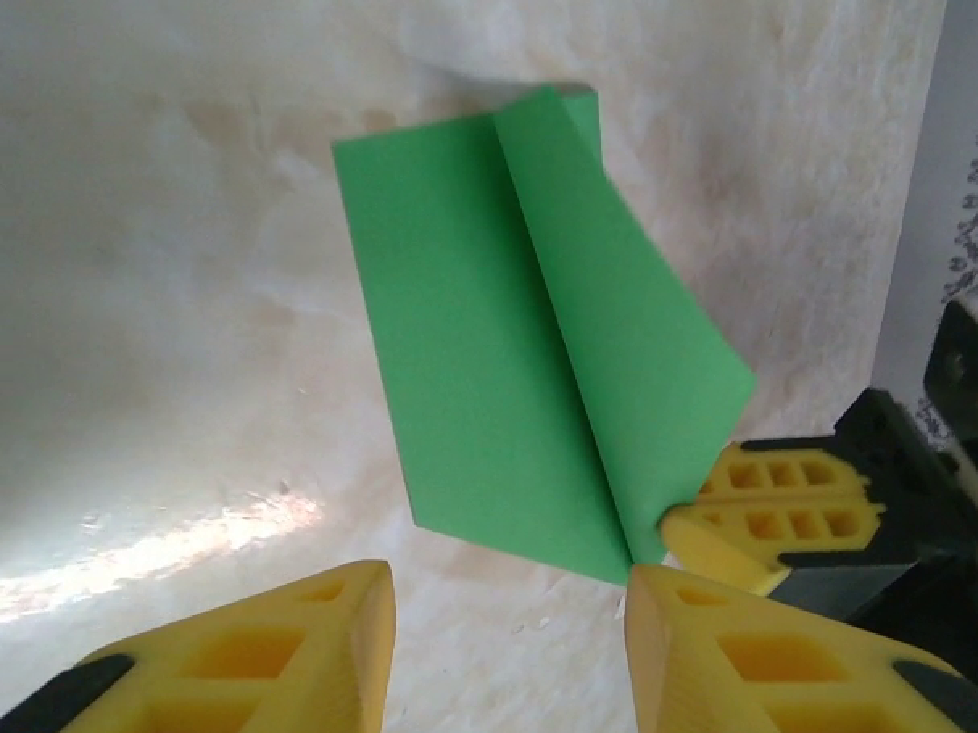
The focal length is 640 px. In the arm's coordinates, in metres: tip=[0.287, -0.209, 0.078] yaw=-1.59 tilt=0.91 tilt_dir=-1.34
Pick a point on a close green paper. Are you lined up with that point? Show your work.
Close green paper: at (567, 397)
Spot straight below the gripper: (271, 475)
Gap right in the picture ≈ 0.101 m
Gap up in the picture ≈ -0.006 m (measured parallel to the ground, though from here the point appears above the landing spot)
Picture right, in the arm's axes = (cos(yaw), sin(yaw)) = (cos(-1.59), sin(-1.59)) = (-0.019, -1.000)
Picture up, in the arm's axes = (-sin(yaw), cos(yaw)) = (1.000, -0.019)
Move = gap right * picture right + gap up * picture up = 0.101 * (-0.019, -1.000) + (-0.006) * (1.000, -0.019) = (-0.008, -0.101) m
New position = tip + move = (0.287, -0.209) + (-0.008, -0.101) = (0.279, -0.310) m
Length of the move = sqrt((-0.008)^2 + (-0.101)^2) = 0.101 m
Lined up (within 0.02 m)? 0.101 >= 0.02, so no
